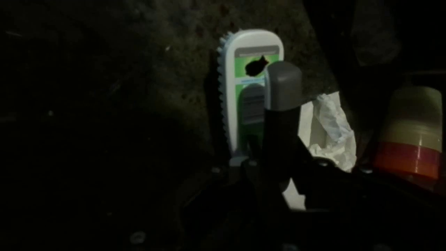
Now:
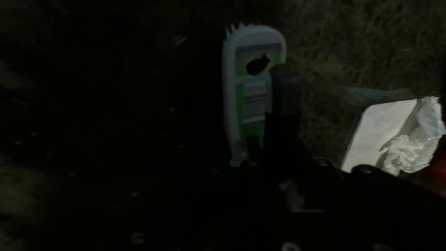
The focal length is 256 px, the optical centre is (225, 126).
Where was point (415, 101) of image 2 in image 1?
[311, 103]
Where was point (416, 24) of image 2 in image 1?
[259, 24]
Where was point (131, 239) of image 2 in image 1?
on the gripper
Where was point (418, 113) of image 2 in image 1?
[319, 115]
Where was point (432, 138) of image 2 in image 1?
[341, 138]
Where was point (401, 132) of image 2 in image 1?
[311, 141]
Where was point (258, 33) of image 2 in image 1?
moved
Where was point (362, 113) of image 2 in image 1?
hidden
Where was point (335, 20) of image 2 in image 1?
[130, 44]
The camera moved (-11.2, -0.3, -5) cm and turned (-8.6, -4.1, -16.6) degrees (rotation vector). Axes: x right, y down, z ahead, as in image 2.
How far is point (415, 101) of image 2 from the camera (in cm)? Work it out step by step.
Match in image 1: (311, 103)
Lens distortion: small
Without the rotation = (311, 103) rotated by (8.6, 4.1, 16.6) degrees = (342, 93)
Disparity in x = 342 - 415 = -73 px
Pixels from centre = 342 - 225 = 117 px
Depth = (focal length * move right - pixels from centre * move ahead) / disparity = (256 * (-11.2) - 117 * (-5)) / (-73) = (-2867.2 - (-585)) / (-73) = -2282.2 / (-73) = 31.3 cm
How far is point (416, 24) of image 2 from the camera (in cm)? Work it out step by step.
Match in image 1: (259, 24)
Lens distortion: small
Without the rotation = (259, 24) rotated by (8.6, 4.1, 16.6) degrees = (317, -7)
Disparity in x = 317 - 416 = -99 px
Pixels from centre = 317 - 225 = 92 px
Depth = (focal length * move right - pixels from centre * move ahead) / disparity = (256 * (-11.2) - 92 * (-5)) / (-99) = (-2867.2 - (-460)) / (-99) = -2407.2 / (-99) = 24.3 cm
